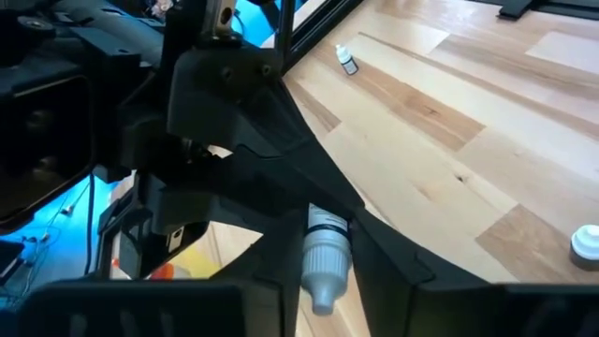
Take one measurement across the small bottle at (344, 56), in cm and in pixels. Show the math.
Physical span: about 5.0 cm
Edges: (337, 45), (354, 73)
Span in pixels = sqrt((354 - 337)^2 + (73 - 45)^2) = 33 px
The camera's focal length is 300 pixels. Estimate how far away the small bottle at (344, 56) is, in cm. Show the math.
Distance = focal length * physical span / span in pixels = 300 * 5.0 / 33 = 45.5 cm
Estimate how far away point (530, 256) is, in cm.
22.0
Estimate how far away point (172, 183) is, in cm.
12.5
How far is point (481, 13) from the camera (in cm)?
37.3
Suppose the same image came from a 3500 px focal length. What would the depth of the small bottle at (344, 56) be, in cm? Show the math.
Distance = focal length * physical span / span in pixels = 3500 * 5.0 / 33 = 530.3 cm
